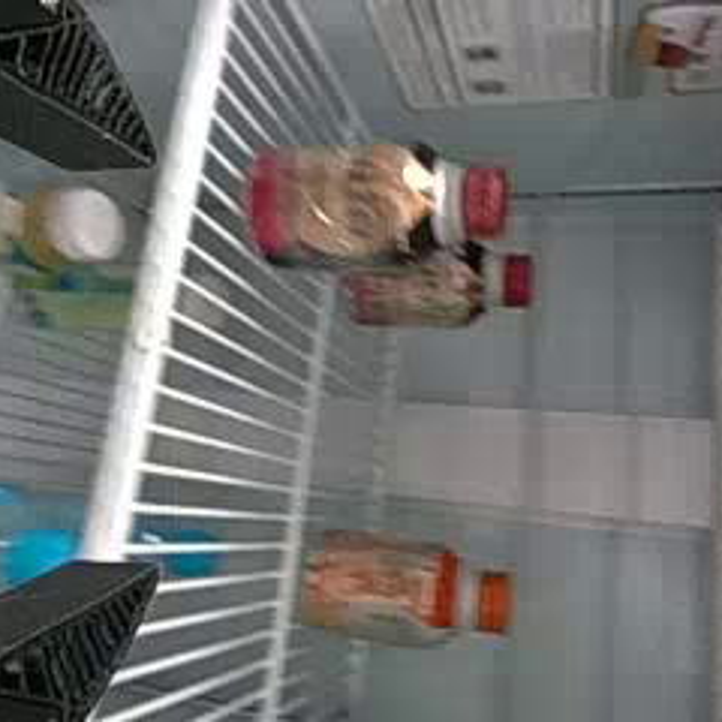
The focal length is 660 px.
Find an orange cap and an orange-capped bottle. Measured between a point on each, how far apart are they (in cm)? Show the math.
Orange cap: pixel (497, 582), depth ≈ 40.0 cm
Orange-capped bottle: pixel (392, 594), depth ≈ 39.5 cm
Offset across the image ≈ 6.5 cm
Depth offset = 40.0 - 39.5 = 0.5 cm
Straight-line distance = √(offset across the image² + depth offset²) = √(6.5² + 0.5²) = 6.5 cm
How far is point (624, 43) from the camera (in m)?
0.39
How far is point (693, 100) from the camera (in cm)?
43.3
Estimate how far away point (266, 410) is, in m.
0.62
